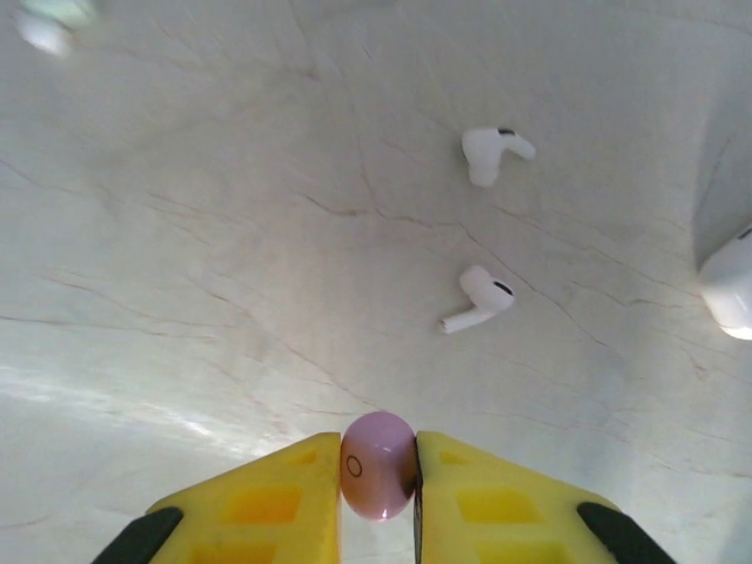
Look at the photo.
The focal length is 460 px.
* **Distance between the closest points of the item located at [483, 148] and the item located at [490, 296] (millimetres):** 32 millimetres
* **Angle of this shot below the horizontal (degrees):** 77 degrees
